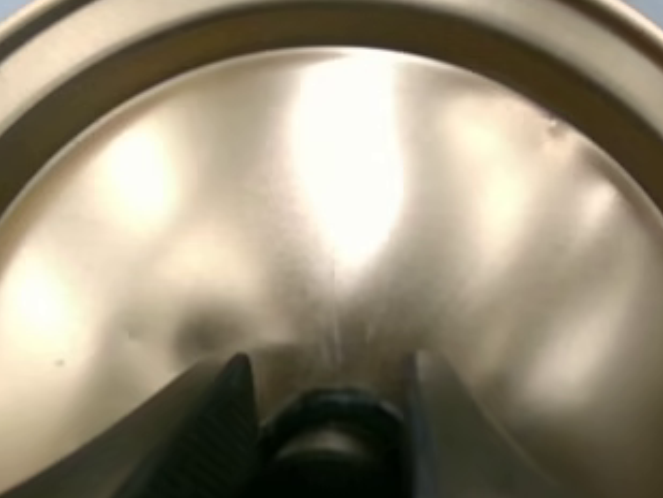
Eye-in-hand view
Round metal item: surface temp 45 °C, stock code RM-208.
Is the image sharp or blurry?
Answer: It's fairly blurry, with soft detail throughout.
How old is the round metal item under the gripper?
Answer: Can't tell from the photo.
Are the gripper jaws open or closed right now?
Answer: The gripper is open, with a clear gap between its two fingers.
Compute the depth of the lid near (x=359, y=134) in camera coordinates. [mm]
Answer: Somewhere near 147 mm.
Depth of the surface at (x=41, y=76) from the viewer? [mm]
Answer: Roughly 148 mm.
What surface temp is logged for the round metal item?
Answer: It's logged at 45 °C.
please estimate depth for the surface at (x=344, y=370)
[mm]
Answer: The surface at (x=344, y=370) sits about 145 mm away.
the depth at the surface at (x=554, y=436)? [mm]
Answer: That's 143 mm.
